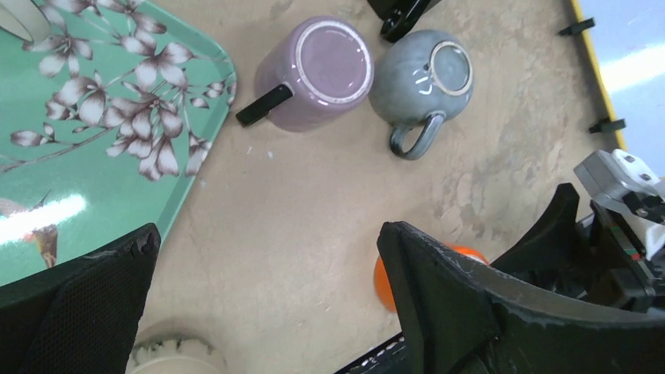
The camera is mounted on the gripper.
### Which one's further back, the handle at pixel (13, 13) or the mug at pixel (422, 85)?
mug

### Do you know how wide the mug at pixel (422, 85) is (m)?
0.100

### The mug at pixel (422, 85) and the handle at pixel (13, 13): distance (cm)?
31.5

